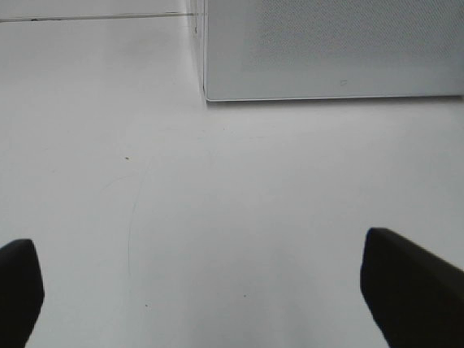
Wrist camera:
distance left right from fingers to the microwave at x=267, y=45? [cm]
8.1 cm right.
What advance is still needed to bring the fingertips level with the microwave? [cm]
38.2 cm.
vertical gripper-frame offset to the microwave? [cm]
4.2 cm up.
